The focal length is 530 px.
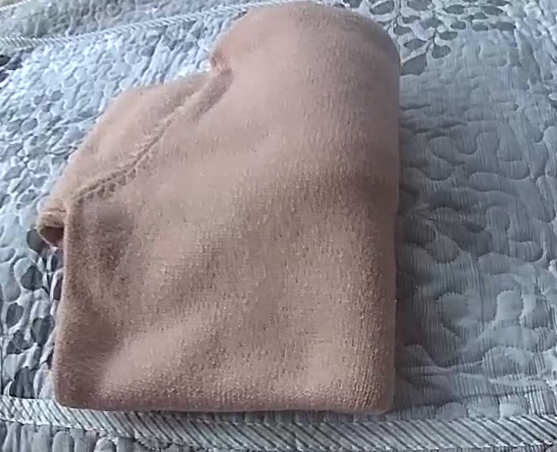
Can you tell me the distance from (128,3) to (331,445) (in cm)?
64.9

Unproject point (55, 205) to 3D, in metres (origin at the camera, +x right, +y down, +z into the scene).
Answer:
(-0.155, -0.018, 0.339)

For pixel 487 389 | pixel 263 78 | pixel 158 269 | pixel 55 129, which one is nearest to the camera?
pixel 487 389

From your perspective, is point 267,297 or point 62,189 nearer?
point 267,297

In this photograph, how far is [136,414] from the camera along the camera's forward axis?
30.4 centimetres

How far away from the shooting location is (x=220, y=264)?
29.1cm

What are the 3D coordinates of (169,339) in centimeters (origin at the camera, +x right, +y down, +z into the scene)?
(-6.3, 6.2, 28.8)

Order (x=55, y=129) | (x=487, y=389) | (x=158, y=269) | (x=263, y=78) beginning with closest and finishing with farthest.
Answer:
(x=487, y=389) < (x=158, y=269) < (x=263, y=78) < (x=55, y=129)

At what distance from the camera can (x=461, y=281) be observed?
0.982 ft

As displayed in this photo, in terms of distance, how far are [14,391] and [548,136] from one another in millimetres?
435

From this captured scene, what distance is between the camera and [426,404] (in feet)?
0.875

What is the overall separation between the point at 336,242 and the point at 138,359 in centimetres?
13.0

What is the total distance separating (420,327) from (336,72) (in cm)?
16.5

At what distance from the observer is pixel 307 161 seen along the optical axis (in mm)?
287

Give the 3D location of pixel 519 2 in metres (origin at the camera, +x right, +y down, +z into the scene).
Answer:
(0.240, -0.247, 0.479)

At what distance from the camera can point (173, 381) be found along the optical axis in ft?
0.894

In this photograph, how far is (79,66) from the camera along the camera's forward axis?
583mm

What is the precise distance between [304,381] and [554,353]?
5.63 inches

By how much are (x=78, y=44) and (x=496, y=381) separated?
62.5 centimetres

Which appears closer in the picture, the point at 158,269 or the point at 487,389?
the point at 487,389

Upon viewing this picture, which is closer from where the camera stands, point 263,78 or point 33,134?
point 263,78

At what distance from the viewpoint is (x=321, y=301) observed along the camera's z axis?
0.266 meters

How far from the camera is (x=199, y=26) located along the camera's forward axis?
1.986 ft
